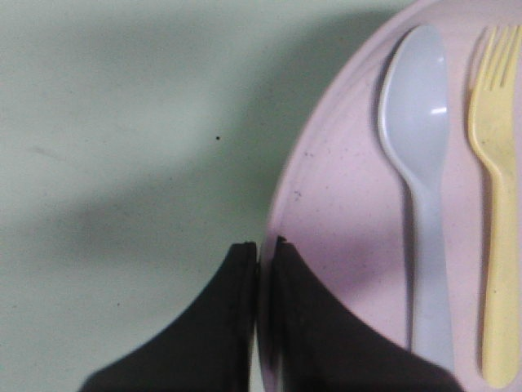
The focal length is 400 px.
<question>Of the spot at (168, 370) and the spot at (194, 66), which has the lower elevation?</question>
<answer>The spot at (194, 66) is lower.</answer>
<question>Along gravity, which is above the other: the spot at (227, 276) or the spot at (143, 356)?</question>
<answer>The spot at (143, 356) is higher.</answer>
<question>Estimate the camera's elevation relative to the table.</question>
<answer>It's 0.182m up.</answer>
